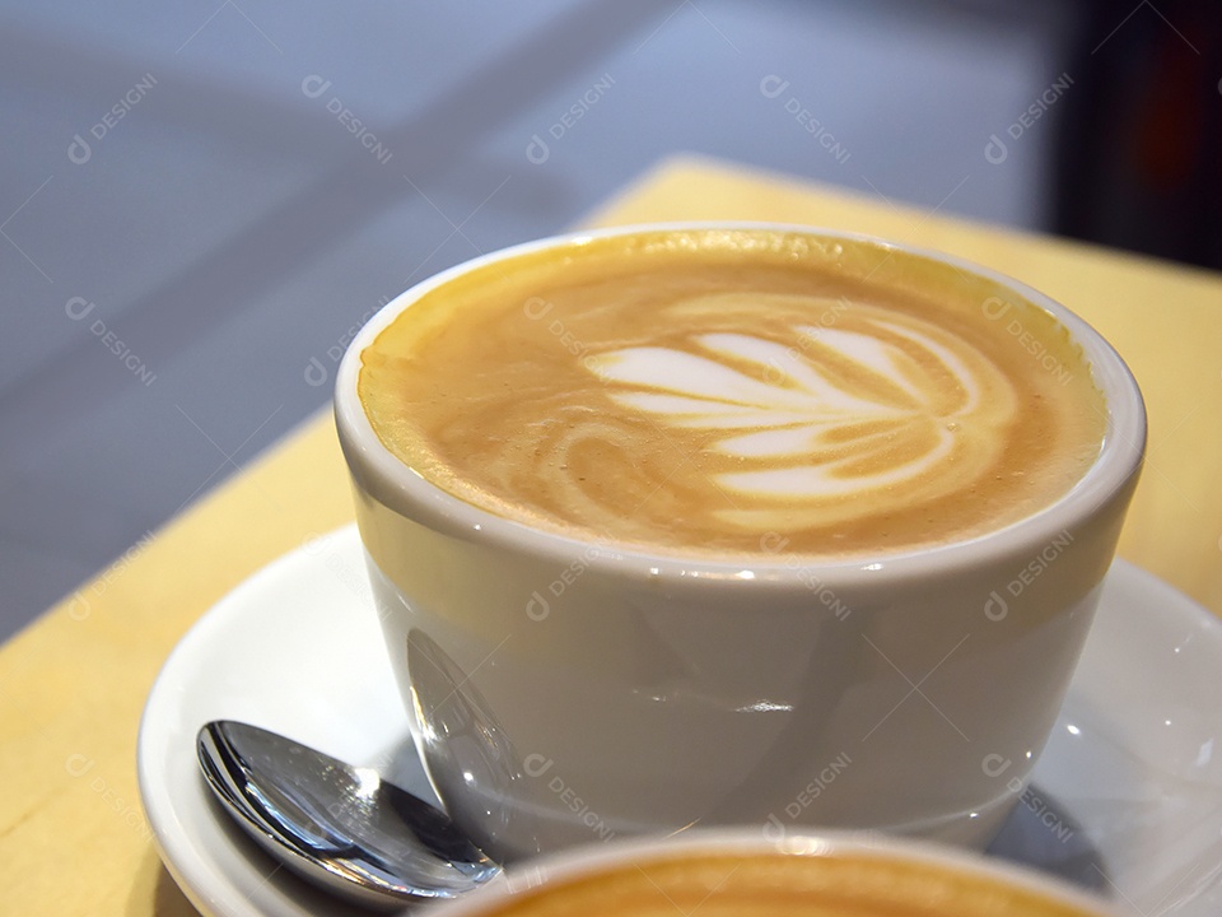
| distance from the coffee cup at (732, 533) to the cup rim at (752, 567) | 1.6 cm. |
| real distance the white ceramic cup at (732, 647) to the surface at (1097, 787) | 8.0 cm. |
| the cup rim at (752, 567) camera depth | 26.6 cm. |
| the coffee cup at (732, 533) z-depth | 28.2 cm. |
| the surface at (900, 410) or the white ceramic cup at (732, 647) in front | The white ceramic cup at (732, 647). |
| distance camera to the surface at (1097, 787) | 32.1 cm. |
